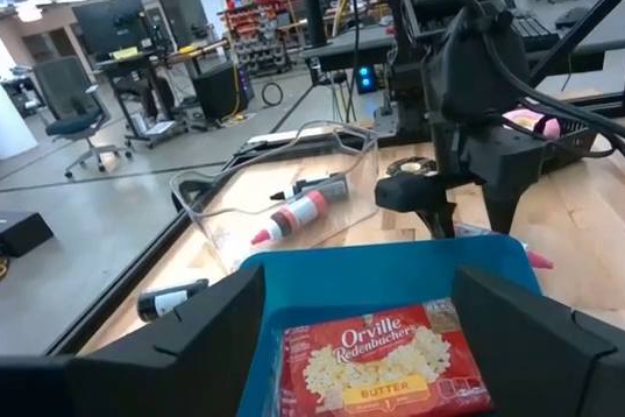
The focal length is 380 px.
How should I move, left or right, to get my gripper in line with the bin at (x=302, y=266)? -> left
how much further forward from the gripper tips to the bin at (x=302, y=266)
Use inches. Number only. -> 9.3
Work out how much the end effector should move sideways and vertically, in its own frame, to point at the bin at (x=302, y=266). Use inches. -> 1.4 left, 4.9 down
